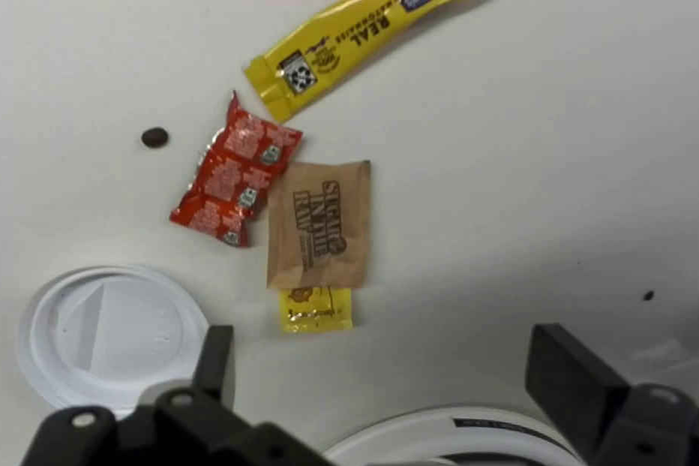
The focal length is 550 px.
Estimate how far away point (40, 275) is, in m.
0.27
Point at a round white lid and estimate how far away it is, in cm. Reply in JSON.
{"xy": [127, 330], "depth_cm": 28.2}
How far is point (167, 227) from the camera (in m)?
0.26
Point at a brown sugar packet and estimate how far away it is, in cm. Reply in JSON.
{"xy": [320, 224], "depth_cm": 25.9}
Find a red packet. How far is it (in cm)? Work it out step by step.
Position in the image: (239, 176)
Edges: (206, 233), (266, 120)
Span in pixels = √((266 - 206)² + (233 - 120)²) = 128 px
Actual span ≈ 5.9 cm
Distance from the camera = focal length × actual span / span in pixels = 550 × 5.9 / 128 = 25.4 cm
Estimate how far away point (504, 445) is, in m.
0.32
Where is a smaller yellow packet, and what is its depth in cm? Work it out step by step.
Position in the image: (317, 309)
Edges: (280, 312), (352, 308)
Span in pixels = √((352 - 280)² + (312 - 308)²) = 72 px
Actual span ≈ 3.7 cm
Distance from the camera = focal length × actual span / span in pixels = 550 × 3.7 / 72 = 28.3 cm
